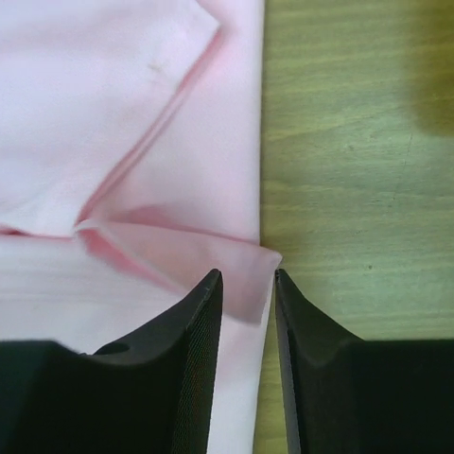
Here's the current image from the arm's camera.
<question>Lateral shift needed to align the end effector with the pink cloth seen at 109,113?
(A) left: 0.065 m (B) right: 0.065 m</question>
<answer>A</answer>
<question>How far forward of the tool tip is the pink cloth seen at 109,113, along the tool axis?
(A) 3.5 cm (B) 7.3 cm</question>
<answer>B</answer>
